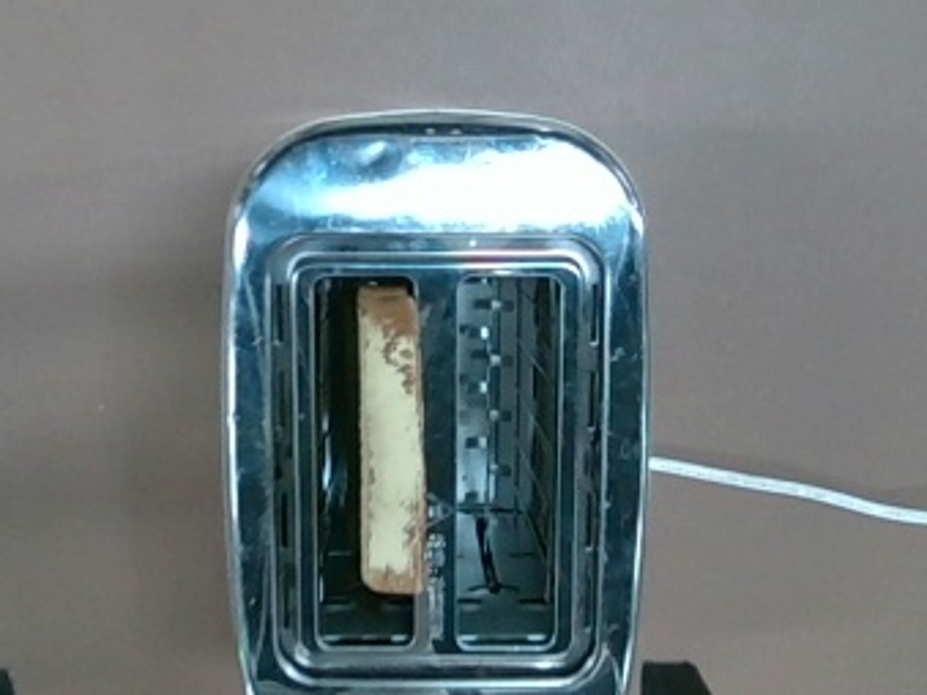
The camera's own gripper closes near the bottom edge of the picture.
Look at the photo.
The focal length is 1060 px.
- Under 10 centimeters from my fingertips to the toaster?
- No.
